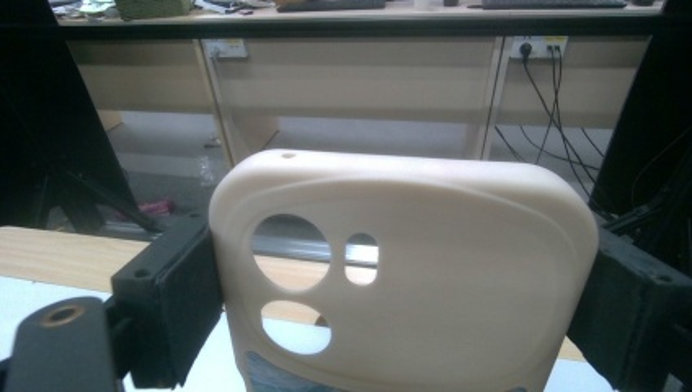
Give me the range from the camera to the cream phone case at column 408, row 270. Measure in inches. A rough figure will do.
3 in
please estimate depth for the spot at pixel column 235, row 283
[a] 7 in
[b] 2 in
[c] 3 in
[c]
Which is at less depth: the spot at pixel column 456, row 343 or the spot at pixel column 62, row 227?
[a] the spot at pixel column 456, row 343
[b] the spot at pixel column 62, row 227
[a]
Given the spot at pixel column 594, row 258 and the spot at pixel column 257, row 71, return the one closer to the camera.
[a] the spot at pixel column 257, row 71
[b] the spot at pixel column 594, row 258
[b]
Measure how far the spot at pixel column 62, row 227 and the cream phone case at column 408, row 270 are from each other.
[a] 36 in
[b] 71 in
[b]
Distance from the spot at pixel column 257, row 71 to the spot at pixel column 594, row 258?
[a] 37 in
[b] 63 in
[b]
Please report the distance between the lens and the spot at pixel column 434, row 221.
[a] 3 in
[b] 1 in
[a]
